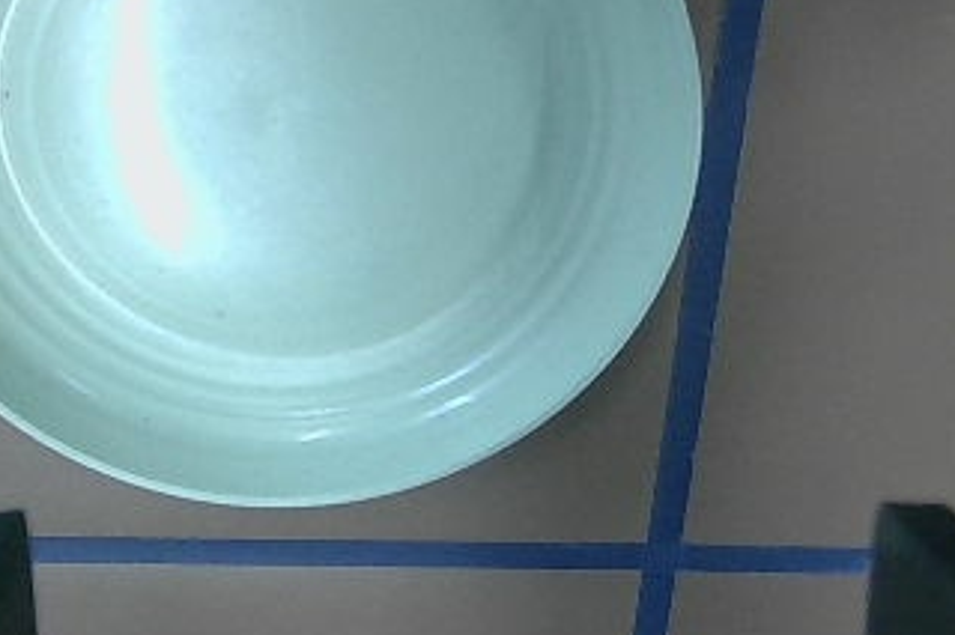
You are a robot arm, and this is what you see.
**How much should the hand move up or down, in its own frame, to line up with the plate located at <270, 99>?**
up: 26 millimetres

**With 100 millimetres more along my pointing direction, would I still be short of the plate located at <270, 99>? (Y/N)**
Y

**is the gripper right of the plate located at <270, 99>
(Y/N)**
Y

